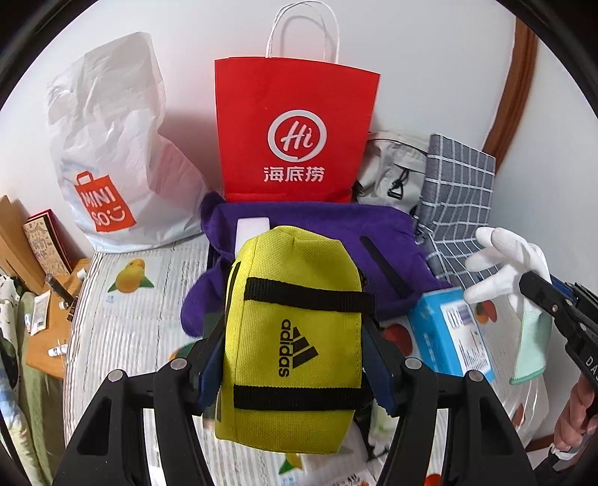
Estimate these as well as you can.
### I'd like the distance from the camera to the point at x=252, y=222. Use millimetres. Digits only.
344

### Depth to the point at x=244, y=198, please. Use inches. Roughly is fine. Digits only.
15

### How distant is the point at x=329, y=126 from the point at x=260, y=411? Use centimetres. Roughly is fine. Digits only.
33

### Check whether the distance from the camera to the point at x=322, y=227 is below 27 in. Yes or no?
yes

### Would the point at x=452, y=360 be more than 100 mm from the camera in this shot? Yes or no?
yes

